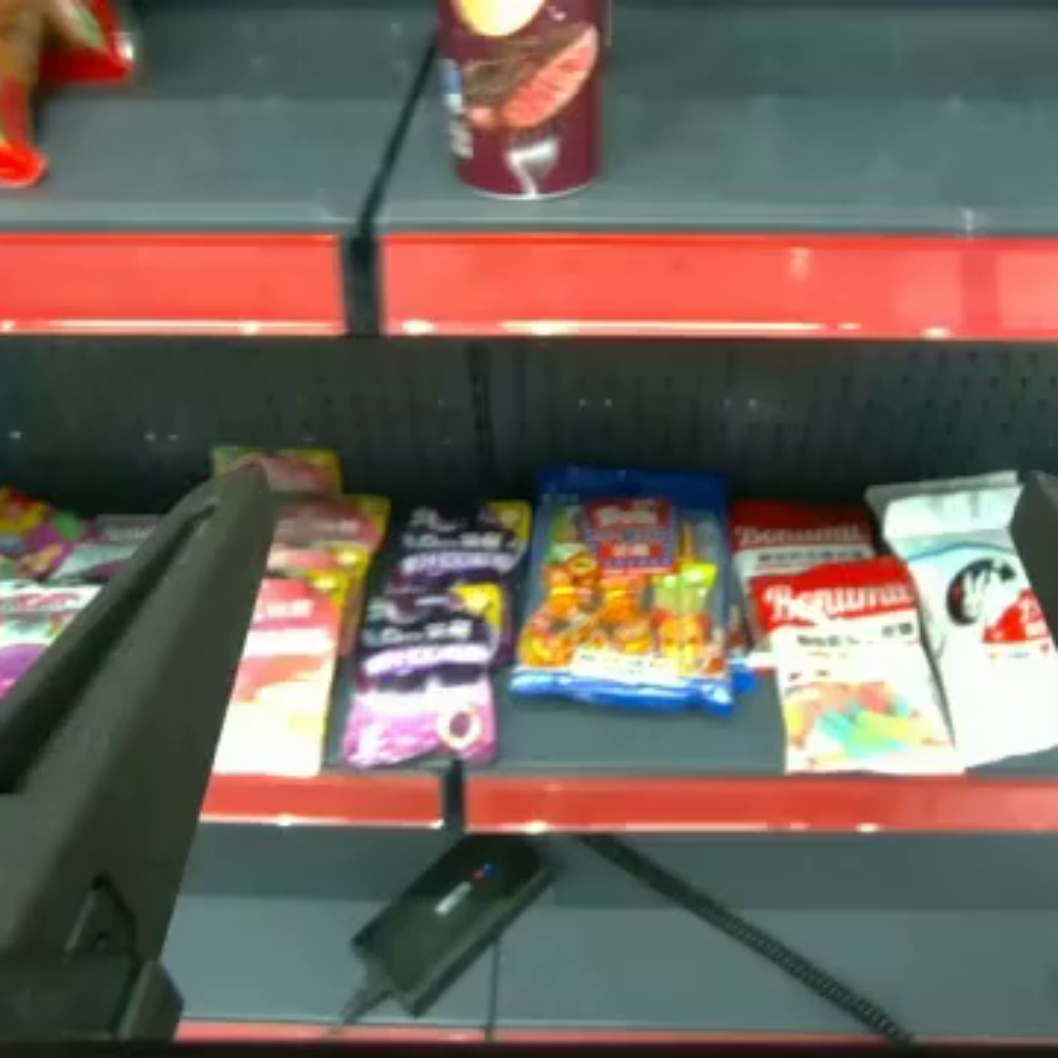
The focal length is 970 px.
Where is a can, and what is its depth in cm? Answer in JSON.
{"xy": [536, 145], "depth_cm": 38.9}
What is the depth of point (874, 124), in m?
0.466
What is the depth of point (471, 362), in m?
0.794
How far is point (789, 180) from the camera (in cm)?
41.6
